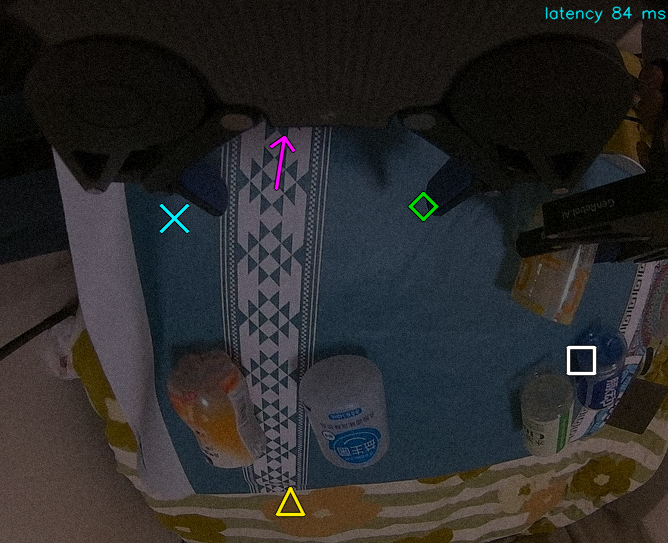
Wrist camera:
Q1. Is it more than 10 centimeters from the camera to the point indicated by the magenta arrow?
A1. Yes.

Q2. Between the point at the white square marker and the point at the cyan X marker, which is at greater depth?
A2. The point at the white square marker.

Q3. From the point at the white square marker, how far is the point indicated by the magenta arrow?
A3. About 35.3 centimeters.

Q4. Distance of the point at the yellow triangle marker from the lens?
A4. About 59.2 centimeters.

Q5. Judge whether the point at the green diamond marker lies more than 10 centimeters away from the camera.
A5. Yes.

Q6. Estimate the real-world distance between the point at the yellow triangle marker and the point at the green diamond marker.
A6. About 69.2 centimeters.

